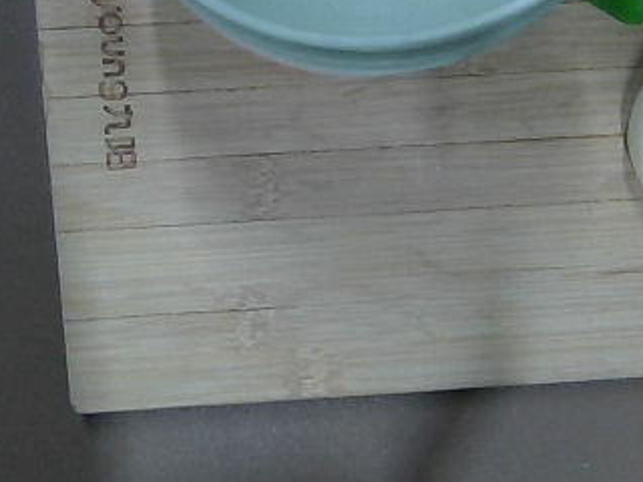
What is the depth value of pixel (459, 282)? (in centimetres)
Roughly 32.5 cm.
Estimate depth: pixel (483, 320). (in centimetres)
Roughly 32.8 cm.
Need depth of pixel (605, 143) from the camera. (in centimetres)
Roughly 32.2 cm.
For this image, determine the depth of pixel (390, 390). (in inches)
Roughly 13.0 in.
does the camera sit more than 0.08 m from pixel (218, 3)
Yes.
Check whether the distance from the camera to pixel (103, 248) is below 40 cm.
Yes.
